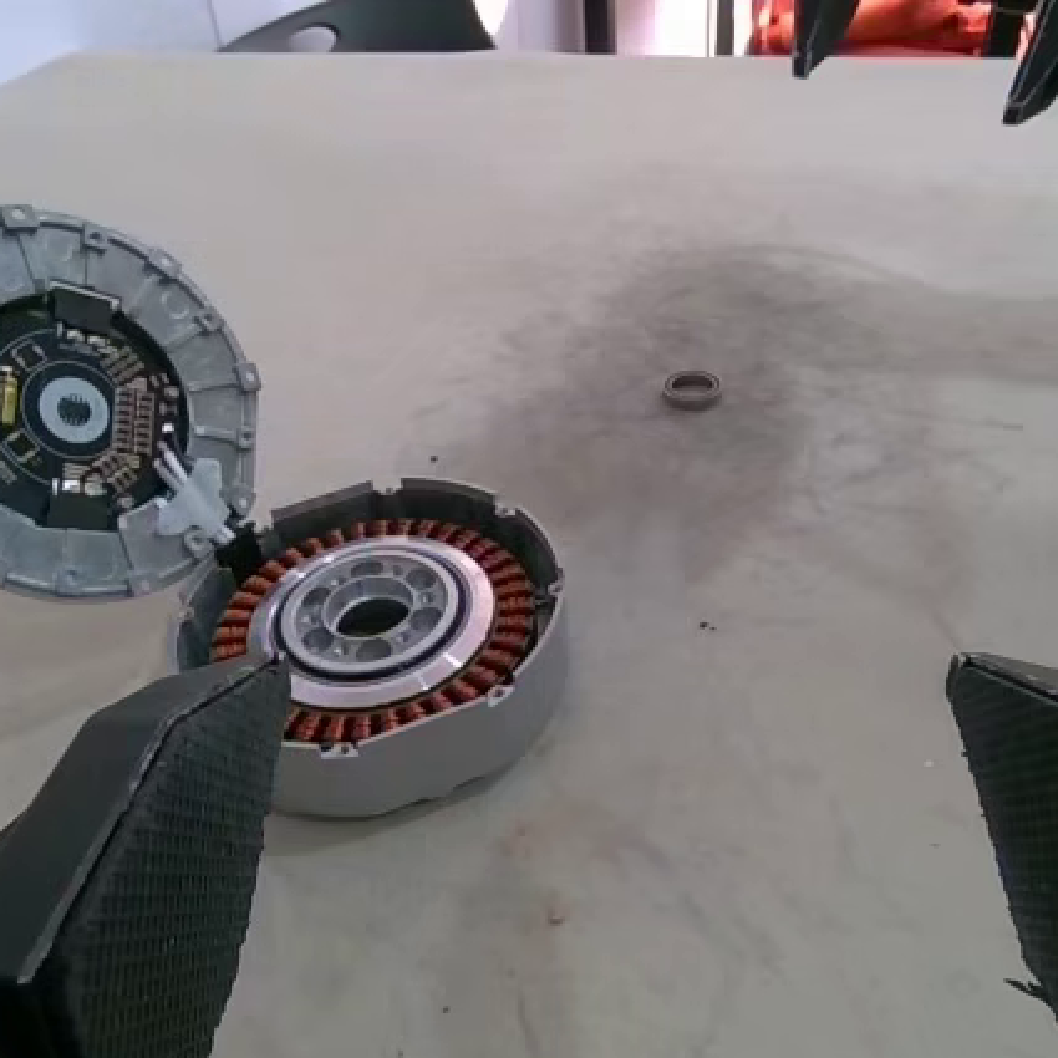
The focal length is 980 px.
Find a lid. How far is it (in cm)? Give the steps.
Position in the image: (41, 354)
Edges: (36, 593), (75, 216)
Size in the image = √((75 - 36)² + (593 - 216)²) = 379 px
Real size ≈ 7.4 cm
Distance from the camera = focal length × real size / size in the image = 980 × 7.4 / 379 = 19.1 cm
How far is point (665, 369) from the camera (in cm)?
34.4
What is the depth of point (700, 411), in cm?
32.2
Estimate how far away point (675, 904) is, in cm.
19.2
